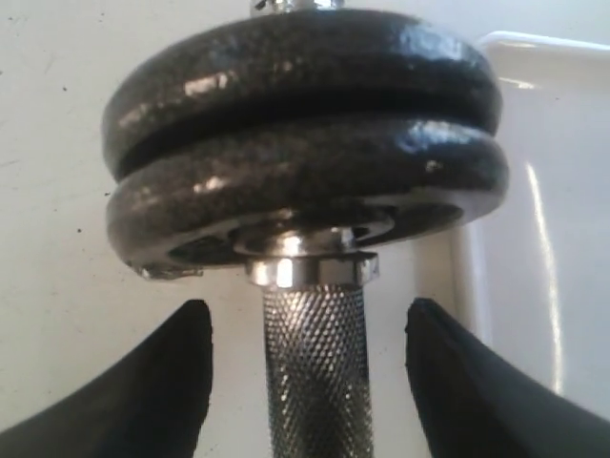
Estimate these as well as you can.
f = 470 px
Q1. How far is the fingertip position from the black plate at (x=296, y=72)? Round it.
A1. Around 7 cm

